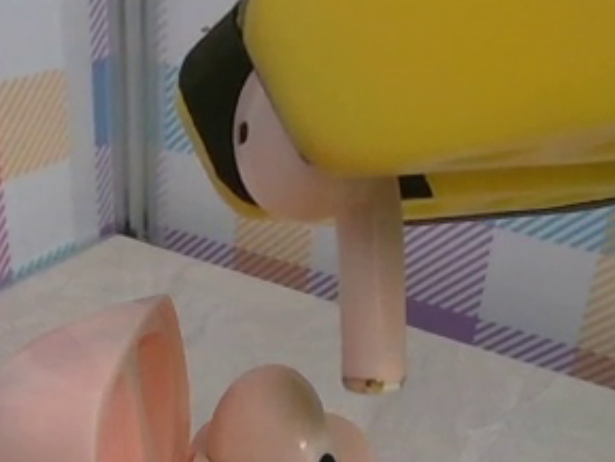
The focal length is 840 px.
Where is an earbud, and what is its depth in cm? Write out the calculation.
Location: (269, 426)
Endpoints: (216, 410), (328, 432)
Span in the image = sqrt((328 - 216)^2 + (432 - 410)^2) = 114 px
Physical span ≈ 1.2 cm
Depth = focal length * physical span / span in the image = 840 * 1.2 / 114 = 8.8 cm
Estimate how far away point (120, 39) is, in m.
0.82
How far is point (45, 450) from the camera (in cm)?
6.4
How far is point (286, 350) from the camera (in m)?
0.66
